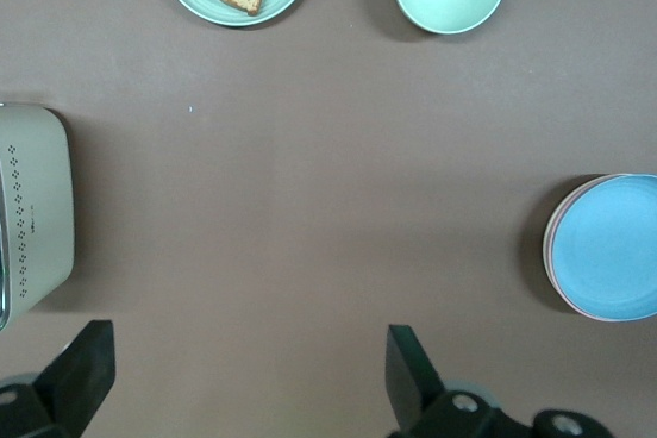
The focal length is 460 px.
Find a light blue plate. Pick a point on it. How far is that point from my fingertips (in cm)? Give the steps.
Where the fingertips would meet: pixel (250, 349), depth ≈ 16.4 cm
Light blue plate: pixel (600, 244), depth ≈ 62.0 cm
Ahead = object depth - fingertip depth = 62.0 - 16.4 = 45.6 cm
Right of the fingertips ≈ 44.5 cm
Down from the fingertips ≈ 3.2 cm
Total distance = sqrt(ahead^2 + right^2 + down^2) = sqrt(45.6^2 + 44.5^2 + 3.2^2) = 63.8 cm
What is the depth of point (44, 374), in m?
0.117
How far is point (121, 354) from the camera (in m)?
0.661
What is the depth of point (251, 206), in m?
0.631
